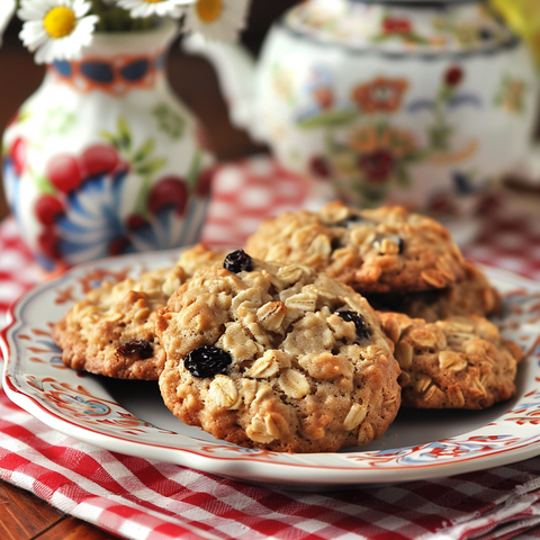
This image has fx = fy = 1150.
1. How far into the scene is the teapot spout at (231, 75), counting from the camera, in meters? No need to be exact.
Approximately 0.60 m.
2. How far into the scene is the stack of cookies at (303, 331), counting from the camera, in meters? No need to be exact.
Approximately 0.38 m.
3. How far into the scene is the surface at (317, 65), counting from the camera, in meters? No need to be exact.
Approximately 0.54 m.
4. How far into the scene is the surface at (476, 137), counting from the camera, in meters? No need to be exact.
Approximately 0.54 m.
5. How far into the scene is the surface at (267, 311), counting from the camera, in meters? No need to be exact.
Approximately 0.38 m.
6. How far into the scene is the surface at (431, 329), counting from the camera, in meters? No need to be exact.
Approximately 0.40 m.
